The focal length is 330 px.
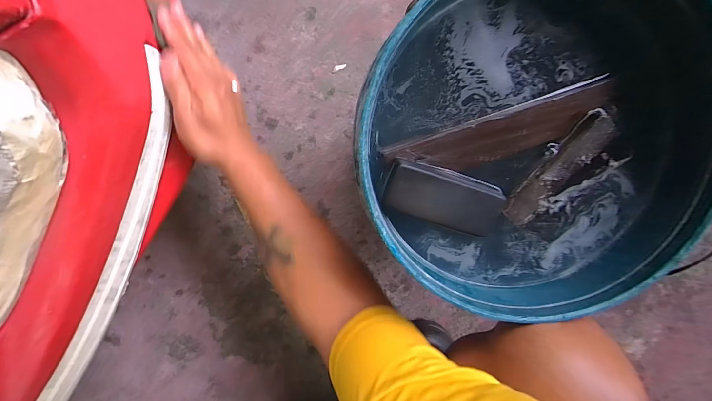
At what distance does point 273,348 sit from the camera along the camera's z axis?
0.645 metres

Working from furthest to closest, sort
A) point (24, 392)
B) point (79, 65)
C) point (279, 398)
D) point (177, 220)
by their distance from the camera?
point (279, 398) > point (177, 220) > point (24, 392) > point (79, 65)

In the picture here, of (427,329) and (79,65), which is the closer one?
(79,65)

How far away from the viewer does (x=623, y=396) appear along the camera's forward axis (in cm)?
25.7

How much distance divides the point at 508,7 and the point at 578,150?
147mm

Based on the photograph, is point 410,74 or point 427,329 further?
point 427,329

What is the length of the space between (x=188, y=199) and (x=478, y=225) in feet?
1.610

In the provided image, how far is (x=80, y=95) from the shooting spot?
0.273 m

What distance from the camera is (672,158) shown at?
0.310 metres

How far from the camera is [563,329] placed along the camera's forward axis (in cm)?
28.6

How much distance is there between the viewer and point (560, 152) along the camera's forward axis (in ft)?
1.038

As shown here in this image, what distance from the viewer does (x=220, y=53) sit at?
54.4 cm

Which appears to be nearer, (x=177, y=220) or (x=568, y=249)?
(x=568, y=249)

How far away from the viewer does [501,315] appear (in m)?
0.290

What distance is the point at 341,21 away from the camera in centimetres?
54.9

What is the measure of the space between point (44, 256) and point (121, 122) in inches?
6.17

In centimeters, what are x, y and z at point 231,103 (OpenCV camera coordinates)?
(-14.2, -11.0, 37.9)

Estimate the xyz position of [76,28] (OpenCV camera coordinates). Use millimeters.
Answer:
(-204, -126, 243)

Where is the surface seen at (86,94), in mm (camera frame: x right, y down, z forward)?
(-223, -87, 274)

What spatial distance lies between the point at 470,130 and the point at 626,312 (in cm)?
66.8

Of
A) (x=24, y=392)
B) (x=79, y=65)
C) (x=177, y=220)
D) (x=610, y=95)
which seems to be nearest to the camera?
(x=79, y=65)

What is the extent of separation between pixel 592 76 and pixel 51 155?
469 mm

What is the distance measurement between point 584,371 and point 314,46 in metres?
0.549
